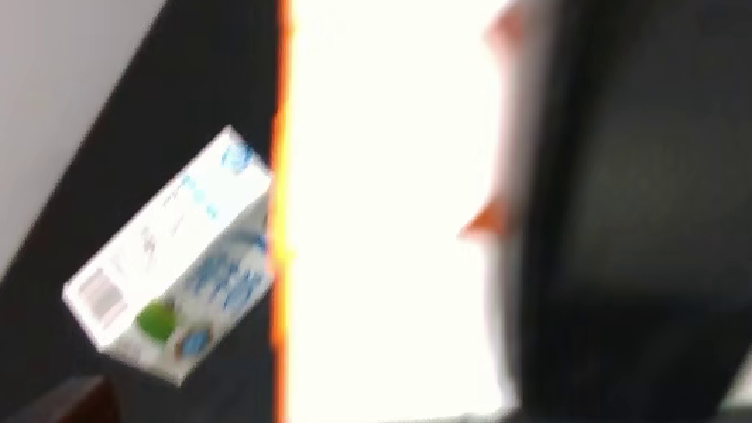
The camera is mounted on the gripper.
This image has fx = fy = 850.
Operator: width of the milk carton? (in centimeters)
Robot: Probably around 7.3 cm.
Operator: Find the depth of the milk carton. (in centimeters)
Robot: The camera is 38.3 cm from the milk carton.
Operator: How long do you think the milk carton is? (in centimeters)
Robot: It's about 10.3 cm long.
